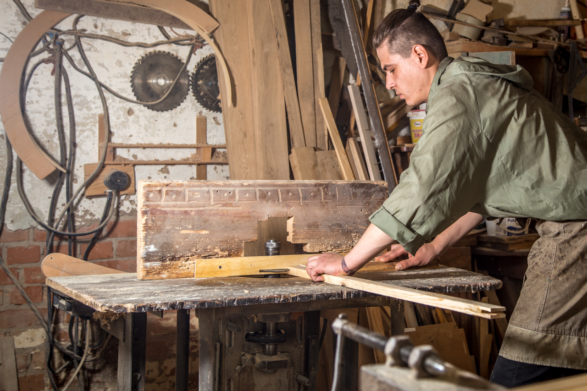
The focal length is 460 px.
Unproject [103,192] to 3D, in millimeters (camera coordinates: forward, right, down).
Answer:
(2633, -1082, -18)

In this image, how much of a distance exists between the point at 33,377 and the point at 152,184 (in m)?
1.58

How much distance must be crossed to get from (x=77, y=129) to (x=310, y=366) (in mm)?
1852

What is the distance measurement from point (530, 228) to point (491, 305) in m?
2.32

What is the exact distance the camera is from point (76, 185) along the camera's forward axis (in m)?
2.60

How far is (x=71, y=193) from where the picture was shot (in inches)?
102

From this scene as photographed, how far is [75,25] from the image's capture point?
2.57 metres

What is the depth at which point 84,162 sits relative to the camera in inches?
103

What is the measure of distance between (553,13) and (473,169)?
2986mm

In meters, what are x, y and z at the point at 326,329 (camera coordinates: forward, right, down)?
(2.40, 0.17, 0.70)

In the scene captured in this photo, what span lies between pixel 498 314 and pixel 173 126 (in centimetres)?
225

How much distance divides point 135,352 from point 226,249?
47 cm

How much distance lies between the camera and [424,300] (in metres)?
1.13

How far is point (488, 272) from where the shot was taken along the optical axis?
3229 millimetres

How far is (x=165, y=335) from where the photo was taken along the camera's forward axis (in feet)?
8.95

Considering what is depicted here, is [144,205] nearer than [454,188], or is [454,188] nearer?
[454,188]

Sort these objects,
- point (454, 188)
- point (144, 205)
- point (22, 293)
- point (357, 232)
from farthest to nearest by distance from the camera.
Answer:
point (22, 293), point (357, 232), point (144, 205), point (454, 188)

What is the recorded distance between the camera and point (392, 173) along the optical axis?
106 inches

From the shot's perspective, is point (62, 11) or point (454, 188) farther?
point (62, 11)

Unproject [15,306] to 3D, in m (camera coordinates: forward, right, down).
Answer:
(2.46, -1.49, 0.60)

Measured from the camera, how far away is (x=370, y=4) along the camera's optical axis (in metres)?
3.01

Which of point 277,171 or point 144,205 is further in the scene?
point 277,171

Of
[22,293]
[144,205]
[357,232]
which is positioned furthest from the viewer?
[22,293]
